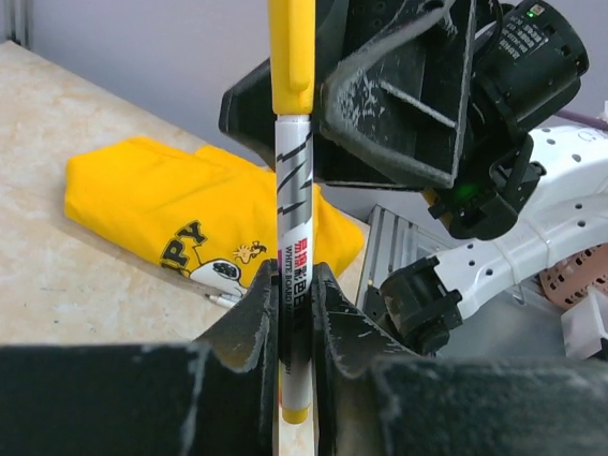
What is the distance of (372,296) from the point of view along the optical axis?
60.8cm

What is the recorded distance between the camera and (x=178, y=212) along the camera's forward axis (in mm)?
509

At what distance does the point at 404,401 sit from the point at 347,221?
651 mm

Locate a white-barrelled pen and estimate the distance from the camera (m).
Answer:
[294, 234], 0.115 m

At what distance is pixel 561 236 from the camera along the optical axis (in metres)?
0.42

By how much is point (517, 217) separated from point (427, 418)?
0.970 feet

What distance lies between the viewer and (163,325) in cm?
46.0

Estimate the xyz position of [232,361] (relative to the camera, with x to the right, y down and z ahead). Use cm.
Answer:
(-1.2, 2.1, 6.7)

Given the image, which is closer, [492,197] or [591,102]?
[492,197]

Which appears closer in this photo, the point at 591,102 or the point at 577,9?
the point at 577,9

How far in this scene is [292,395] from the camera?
13.0 centimetres

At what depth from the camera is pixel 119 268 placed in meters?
0.48

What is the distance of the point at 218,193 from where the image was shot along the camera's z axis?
55.7 cm

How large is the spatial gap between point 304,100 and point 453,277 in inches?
15.31

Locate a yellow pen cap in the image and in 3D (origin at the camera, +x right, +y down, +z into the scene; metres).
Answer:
(291, 34), at (-0.003, -0.044, 0.095)

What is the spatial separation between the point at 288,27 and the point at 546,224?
0.41 m

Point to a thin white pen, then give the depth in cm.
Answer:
[221, 298], 50.5 cm

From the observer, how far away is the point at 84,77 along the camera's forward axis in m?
0.76

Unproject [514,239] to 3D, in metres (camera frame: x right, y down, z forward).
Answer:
(0.217, 0.012, 0.436)

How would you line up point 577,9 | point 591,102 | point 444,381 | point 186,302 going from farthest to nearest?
point 591,102 > point 577,9 > point 186,302 > point 444,381
